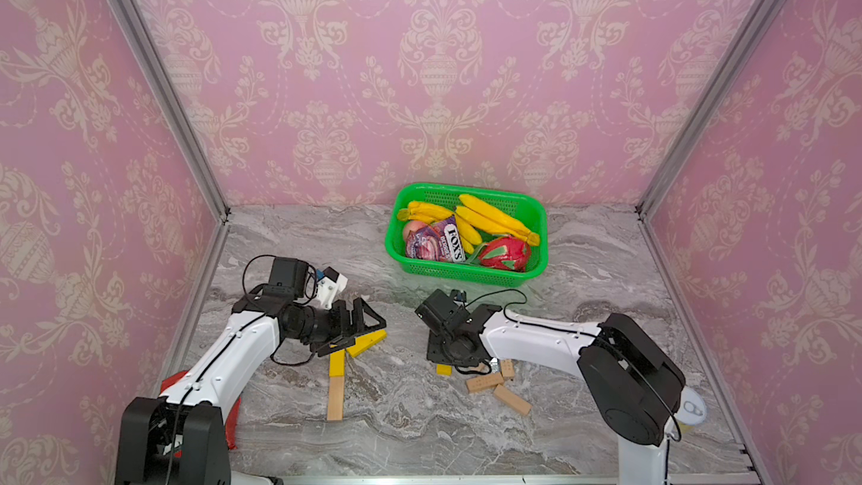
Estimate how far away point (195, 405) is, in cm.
44.9
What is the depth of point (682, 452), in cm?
83.4
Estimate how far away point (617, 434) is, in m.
0.54
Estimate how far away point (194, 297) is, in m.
1.11
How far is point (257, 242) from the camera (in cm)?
115.7
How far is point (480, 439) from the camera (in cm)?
84.9
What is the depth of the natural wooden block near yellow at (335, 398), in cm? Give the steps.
Physical span ≈ 8.6 cm
Edge pixels: (335, 376), (335, 421)
Apparent span = 421 - 376 = 45 px
Focal length ≈ 440 px
Distance from the camera = focal length · physical span / apparent span = 440 · 8.6 / 45 = 84.1 cm
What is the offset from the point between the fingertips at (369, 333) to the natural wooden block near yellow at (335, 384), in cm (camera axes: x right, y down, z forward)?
-7.7, 11.6, 6.8
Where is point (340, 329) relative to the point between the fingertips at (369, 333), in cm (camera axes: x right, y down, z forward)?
-4.1, -2.6, -9.7
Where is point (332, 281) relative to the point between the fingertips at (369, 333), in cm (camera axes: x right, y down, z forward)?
-6.6, -10.1, -2.6
